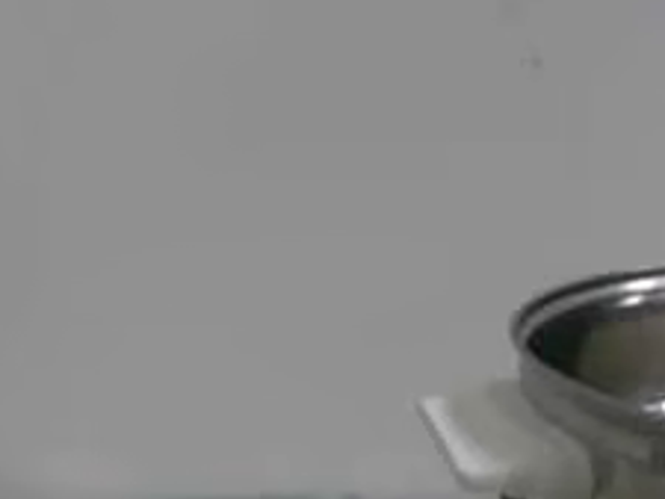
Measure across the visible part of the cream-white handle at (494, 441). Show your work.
Actual size ≈ 4.9 cm
Edge pixels: (435, 441), (574, 441)
Apparent size = 574 - 435 = 139 px
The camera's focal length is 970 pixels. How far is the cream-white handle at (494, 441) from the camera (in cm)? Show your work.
Distance from the camera = focal length * actual size / apparent size = 970 * 4.9 / 139 = 34.2 cm
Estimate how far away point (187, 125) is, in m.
0.680
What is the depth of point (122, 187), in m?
0.695
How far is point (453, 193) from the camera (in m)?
0.682
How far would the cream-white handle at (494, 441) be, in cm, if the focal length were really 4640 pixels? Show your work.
Distance from the camera = focal length * actual size / apparent size = 4640 * 4.9 / 139 = 163.6 cm
